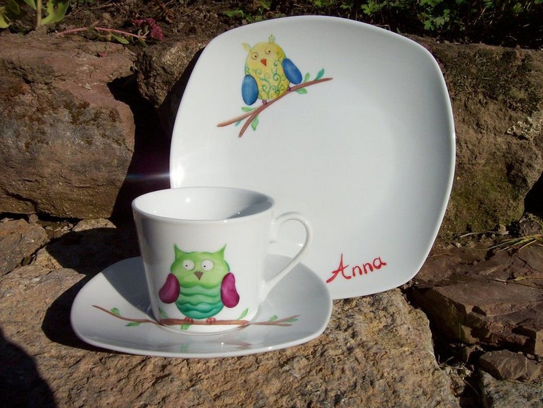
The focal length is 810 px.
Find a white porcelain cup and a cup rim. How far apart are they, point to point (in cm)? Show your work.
White porcelain cup: pixel (208, 254), depth: about 46.6 cm
Cup rim: pixel (202, 221), depth: about 45.8 cm
Gap across the image: about 1.9 cm
Depth gap = 46.6 - 45.8 = 0.8 cm
Total distance = sqrt(gap across the image^2 + depth gap^2) = sqrt(1.9^2 + 0.8^2) = 2.1 cm
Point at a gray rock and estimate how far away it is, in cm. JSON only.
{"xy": [492, 131], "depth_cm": 61.9}
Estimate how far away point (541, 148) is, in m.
0.628
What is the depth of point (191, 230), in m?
0.458
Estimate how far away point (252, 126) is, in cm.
59.1
